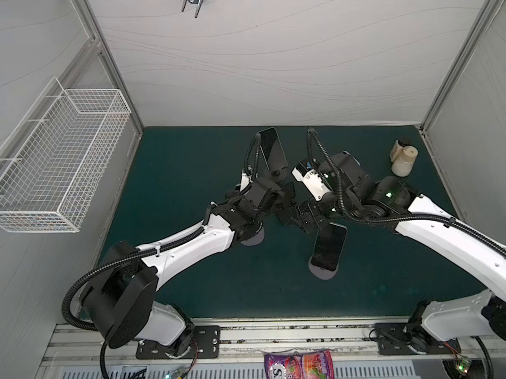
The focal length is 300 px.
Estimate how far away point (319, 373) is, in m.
0.688
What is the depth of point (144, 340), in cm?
74.8
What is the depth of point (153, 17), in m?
0.913
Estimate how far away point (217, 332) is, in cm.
76.0
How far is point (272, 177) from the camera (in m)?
1.098
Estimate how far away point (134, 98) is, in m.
1.158
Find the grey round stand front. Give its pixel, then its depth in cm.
(326, 274), 85.4 cm
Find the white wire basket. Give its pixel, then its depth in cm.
(45, 173), 69.6 cm
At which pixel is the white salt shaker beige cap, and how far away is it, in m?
(402, 167), 1.063 m
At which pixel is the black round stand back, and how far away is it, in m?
(272, 176), 1.093 m
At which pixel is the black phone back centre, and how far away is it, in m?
(269, 139), 1.022 m
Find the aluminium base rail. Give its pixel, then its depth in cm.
(346, 341), 76.8 cm
